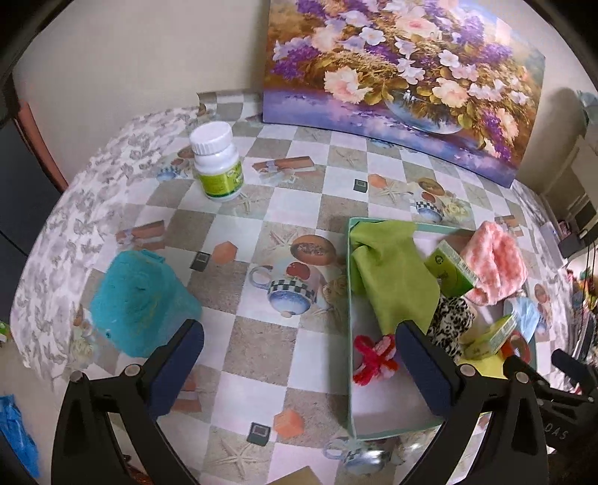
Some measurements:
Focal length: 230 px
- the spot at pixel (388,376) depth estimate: 17.3 centimetres.
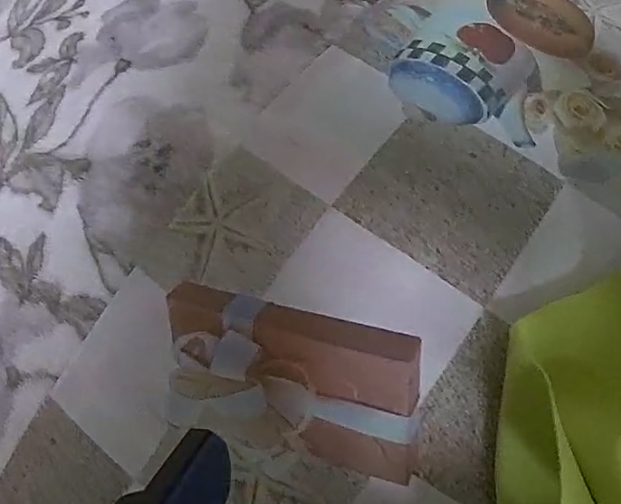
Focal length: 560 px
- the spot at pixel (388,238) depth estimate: 19.7 centimetres.
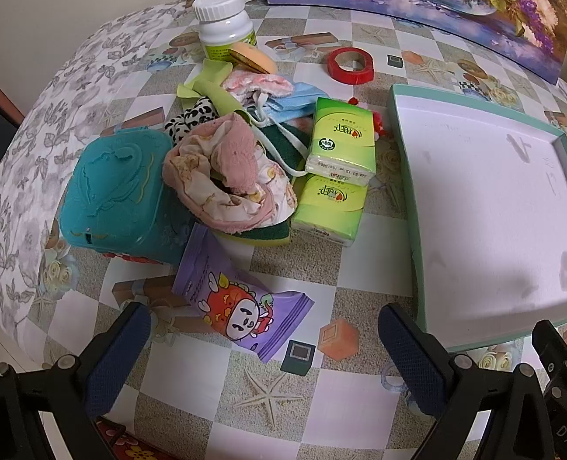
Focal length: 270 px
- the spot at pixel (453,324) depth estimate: 17.0 centimetres.
